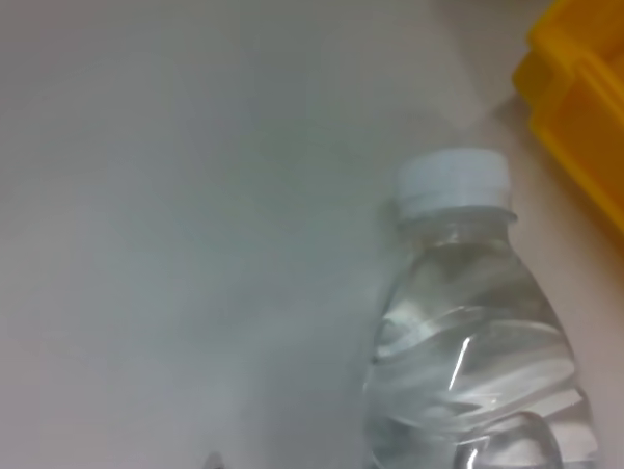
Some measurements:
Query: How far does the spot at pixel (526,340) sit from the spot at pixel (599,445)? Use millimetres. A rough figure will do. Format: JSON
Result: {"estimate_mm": 54}
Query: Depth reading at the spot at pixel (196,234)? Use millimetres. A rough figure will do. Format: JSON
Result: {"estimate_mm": 209}
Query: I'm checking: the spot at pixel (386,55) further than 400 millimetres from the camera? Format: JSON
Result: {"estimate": false}
